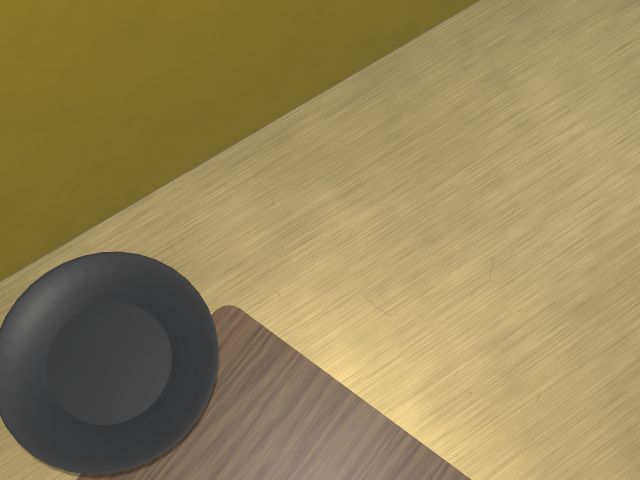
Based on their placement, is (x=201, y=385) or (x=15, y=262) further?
(x=15, y=262)

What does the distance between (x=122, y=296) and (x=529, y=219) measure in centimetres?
31.4

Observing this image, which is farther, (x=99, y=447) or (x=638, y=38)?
(x=638, y=38)

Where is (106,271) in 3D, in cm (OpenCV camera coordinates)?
(-15.7, 2.3, 63.1)

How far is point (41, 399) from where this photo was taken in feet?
1.98

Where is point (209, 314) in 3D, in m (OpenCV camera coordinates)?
(-0.079, 0.053, 0.616)

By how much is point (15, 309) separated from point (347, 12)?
59.5 centimetres

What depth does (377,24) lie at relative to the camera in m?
1.12

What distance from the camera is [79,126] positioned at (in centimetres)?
90.7

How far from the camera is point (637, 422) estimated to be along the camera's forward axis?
1.998ft

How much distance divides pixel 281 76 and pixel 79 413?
589mm

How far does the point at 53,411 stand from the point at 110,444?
49 millimetres

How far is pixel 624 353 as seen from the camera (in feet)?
2.06

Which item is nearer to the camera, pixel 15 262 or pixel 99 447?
pixel 99 447

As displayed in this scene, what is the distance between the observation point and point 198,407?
0.59 m

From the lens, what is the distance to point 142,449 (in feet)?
1.92

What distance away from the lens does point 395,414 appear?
23.98 inches
